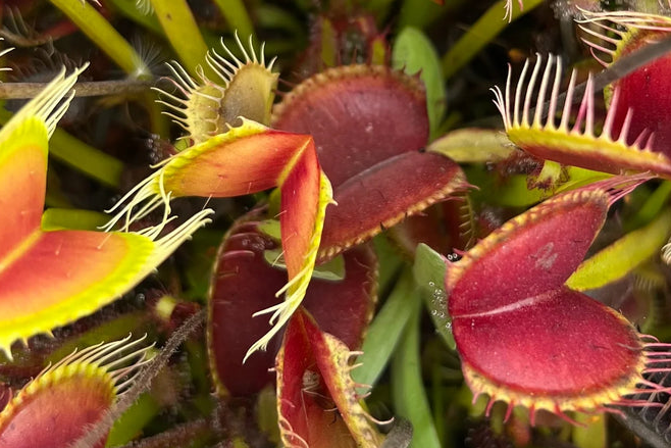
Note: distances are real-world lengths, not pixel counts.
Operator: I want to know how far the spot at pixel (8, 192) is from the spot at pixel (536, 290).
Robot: 57 millimetres
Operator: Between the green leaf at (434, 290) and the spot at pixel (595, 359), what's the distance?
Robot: 21 millimetres
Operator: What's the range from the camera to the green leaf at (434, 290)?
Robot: 171 millimetres
